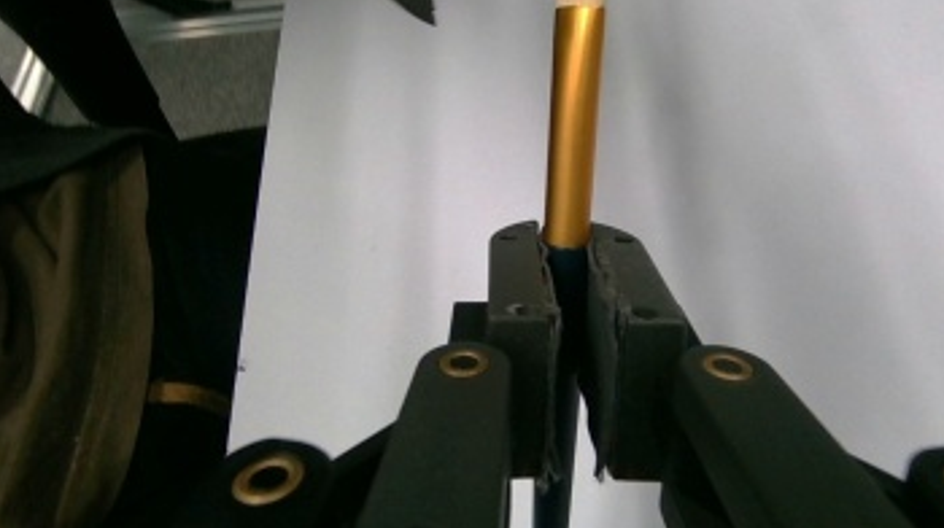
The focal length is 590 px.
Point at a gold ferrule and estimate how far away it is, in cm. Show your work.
Location: (578, 33)
Edge pixels: (566, 247), (580, 10)
Size in the image = sqrt((580 - 566)^2 + (247 - 10)^2) = 237 px
True size: about 3.4 cm
Depth = focal length * true size / size in the image = 590 * 3.4 / 237 = 8.5 cm
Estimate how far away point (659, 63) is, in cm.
24.0
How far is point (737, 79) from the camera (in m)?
0.23
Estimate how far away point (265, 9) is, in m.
1.19
